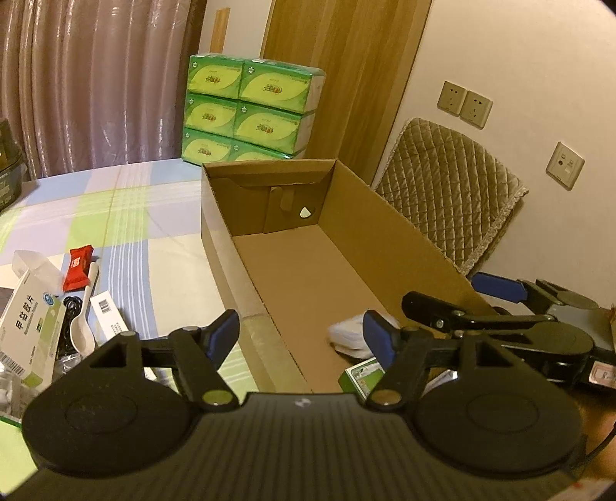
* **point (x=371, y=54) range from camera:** 66.4 centimetres
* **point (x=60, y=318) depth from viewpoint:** 23.3 centimetres
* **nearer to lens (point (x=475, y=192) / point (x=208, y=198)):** point (x=208, y=198)
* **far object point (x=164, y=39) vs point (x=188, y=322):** point (x=164, y=39)
